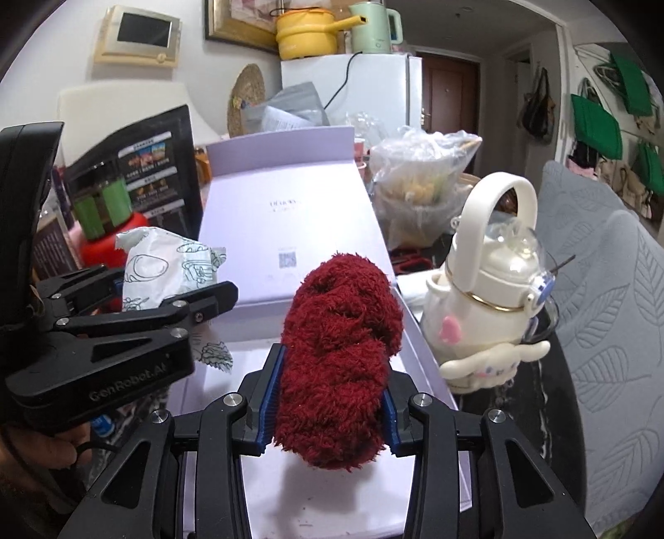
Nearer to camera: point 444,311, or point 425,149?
point 444,311
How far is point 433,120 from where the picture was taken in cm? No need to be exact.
283 centimeters
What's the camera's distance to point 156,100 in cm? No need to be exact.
35 centimeters
